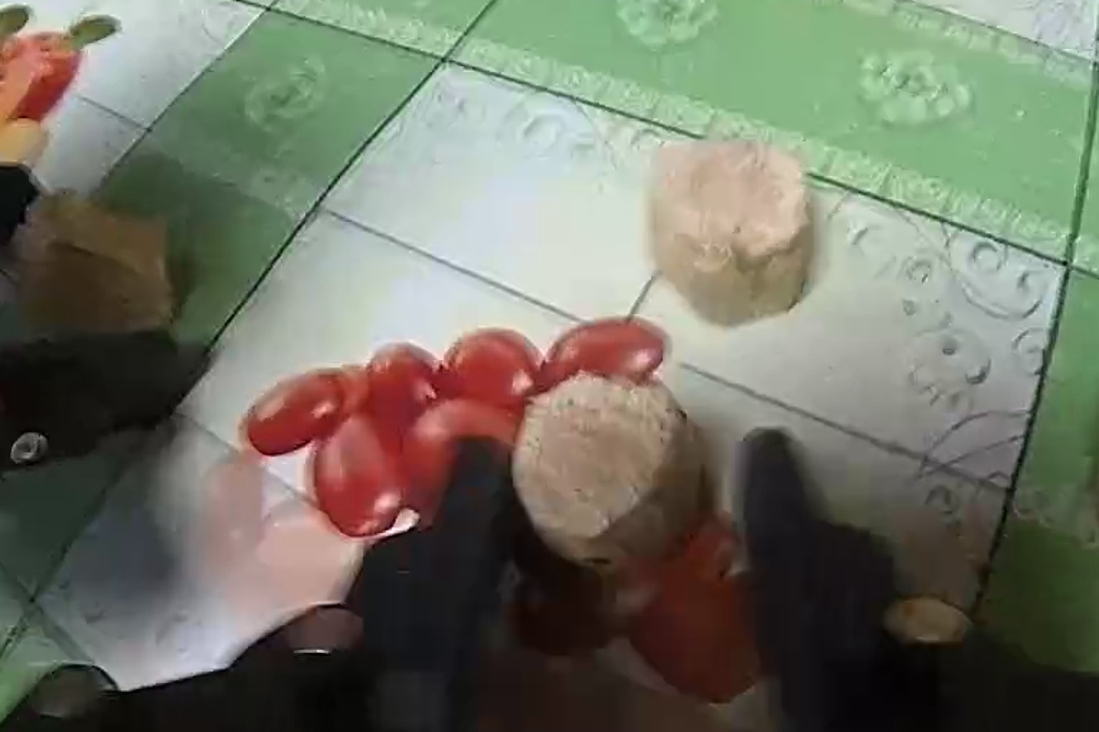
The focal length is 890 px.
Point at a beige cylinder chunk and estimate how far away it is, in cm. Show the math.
Pixel: (602, 469)
Opposite edges: (535, 399), (682, 538)
Size in pixels = √((682 − 535)² + (538 − 399)²) = 202 px
Actual size ≈ 2.8 cm
Depth = focal length × actual size ÷ size in pixels = 890 × 2.8 ÷ 202 = 12.3 cm
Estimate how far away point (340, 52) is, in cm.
19.7
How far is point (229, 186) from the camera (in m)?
0.17
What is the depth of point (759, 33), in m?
0.19
